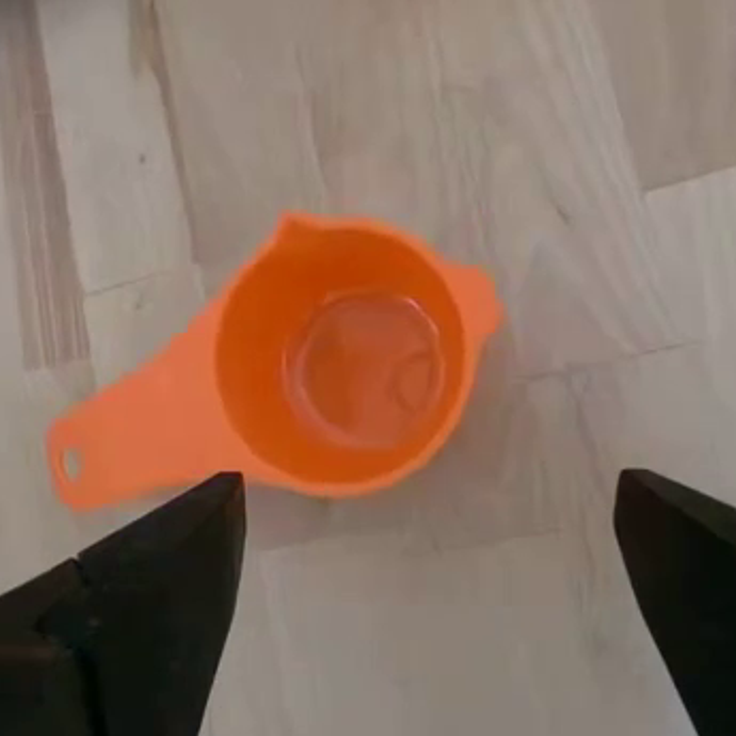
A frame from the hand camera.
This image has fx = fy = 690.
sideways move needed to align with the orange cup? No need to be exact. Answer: left by 29 millimeters
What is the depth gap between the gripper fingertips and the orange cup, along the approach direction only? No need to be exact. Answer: 105 millimeters
